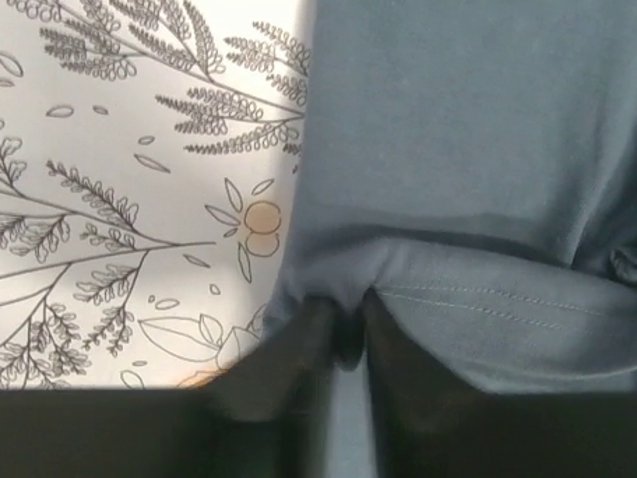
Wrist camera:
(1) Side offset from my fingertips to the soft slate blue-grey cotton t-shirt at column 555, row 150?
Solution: 6.1 cm to the right.
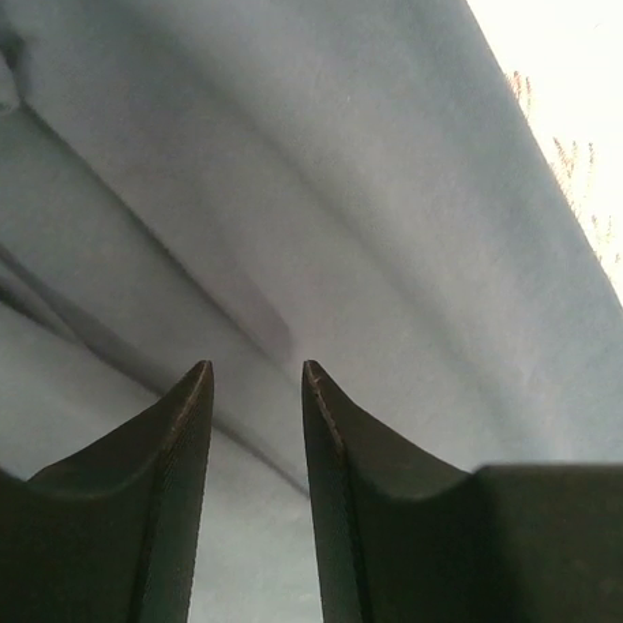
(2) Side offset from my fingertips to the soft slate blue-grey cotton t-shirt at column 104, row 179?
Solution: 3.9 cm to the left.
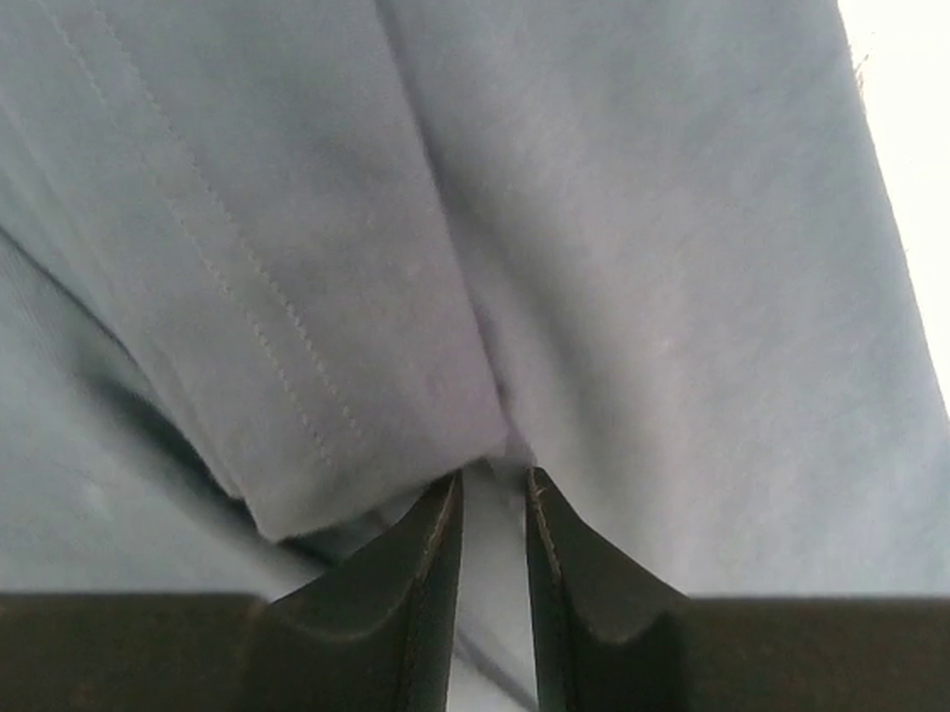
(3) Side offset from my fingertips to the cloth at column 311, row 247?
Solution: 3.3 cm to the left.
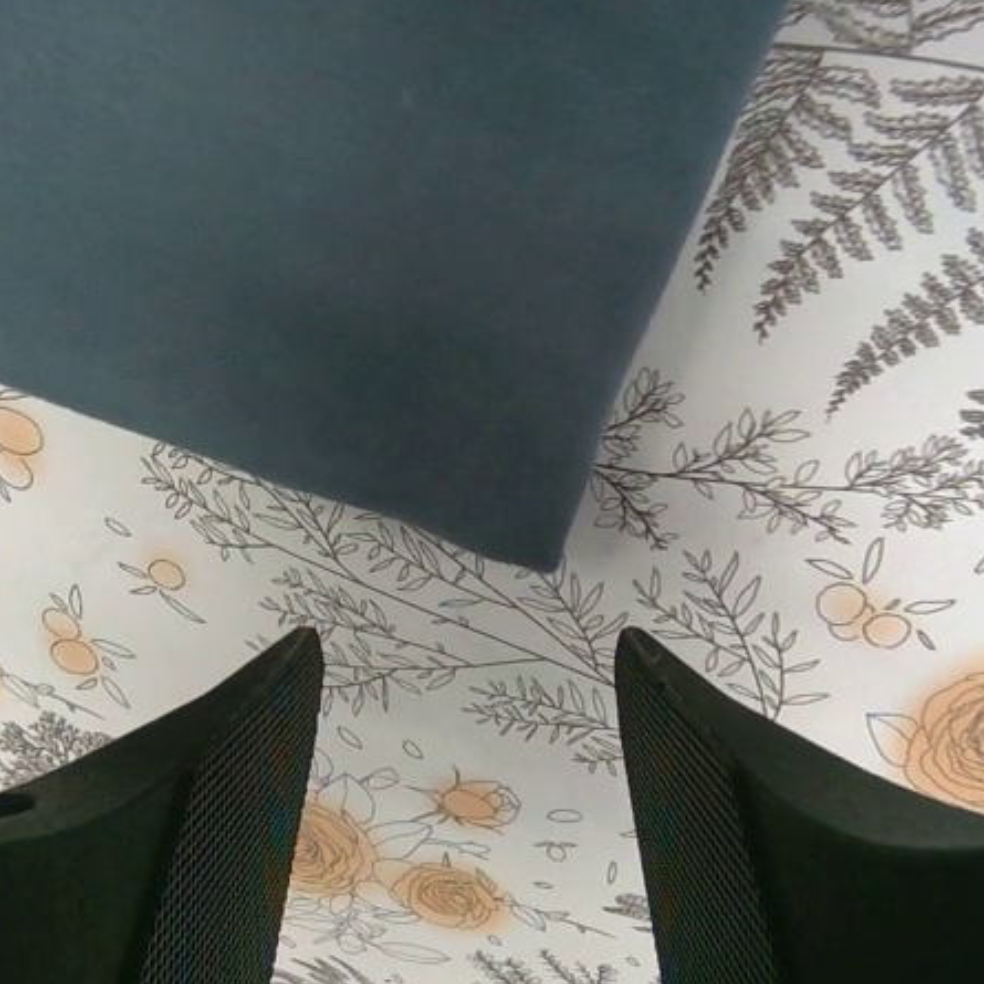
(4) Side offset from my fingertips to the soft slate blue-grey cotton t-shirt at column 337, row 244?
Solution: 2.0 cm to the left.
